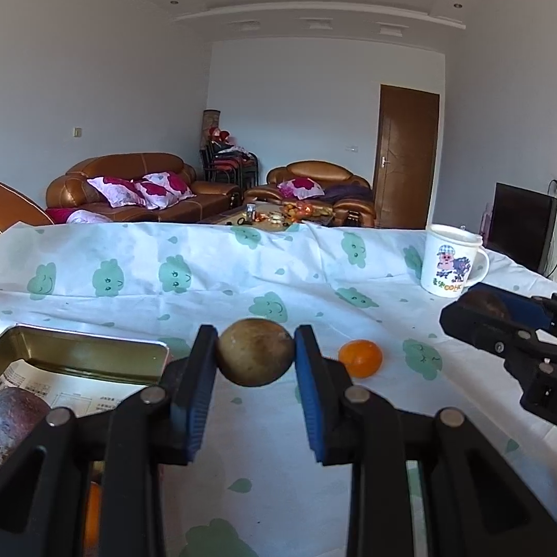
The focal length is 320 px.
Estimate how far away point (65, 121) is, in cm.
230.6
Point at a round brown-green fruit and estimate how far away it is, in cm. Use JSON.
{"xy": [254, 355], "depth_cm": 10.3}
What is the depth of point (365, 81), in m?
3.831
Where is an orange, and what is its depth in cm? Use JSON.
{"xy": [361, 357], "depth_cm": 25.2}
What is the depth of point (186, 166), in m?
3.961
